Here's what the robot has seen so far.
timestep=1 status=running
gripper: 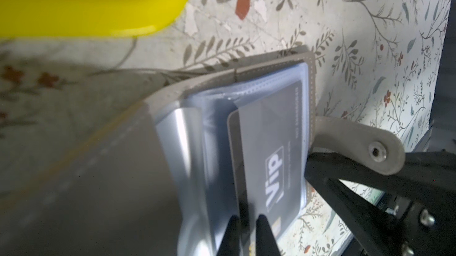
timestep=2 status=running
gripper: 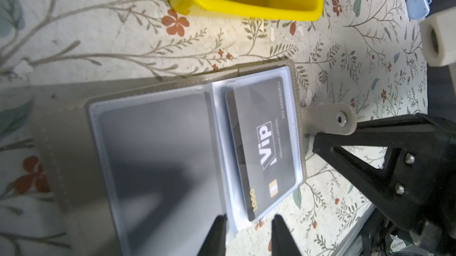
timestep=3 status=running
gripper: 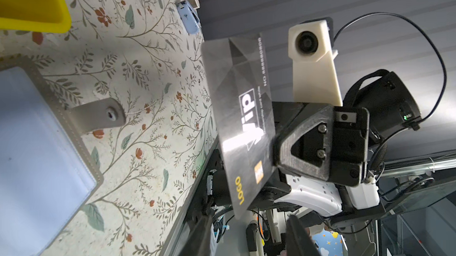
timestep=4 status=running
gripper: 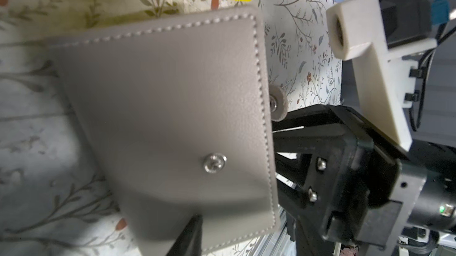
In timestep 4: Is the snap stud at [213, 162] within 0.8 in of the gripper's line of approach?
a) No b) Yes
a)
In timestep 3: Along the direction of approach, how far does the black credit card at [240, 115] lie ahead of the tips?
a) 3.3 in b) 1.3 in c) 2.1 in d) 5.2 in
b)
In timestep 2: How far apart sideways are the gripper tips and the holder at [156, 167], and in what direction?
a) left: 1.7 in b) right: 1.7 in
a)
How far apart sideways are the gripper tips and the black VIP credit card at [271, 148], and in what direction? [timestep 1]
right: 0.5 in
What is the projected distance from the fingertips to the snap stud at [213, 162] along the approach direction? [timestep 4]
0.3 in
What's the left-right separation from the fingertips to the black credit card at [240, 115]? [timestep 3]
left: 0.1 in
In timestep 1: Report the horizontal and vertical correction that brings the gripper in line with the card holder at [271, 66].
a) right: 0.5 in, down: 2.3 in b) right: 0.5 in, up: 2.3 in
b)
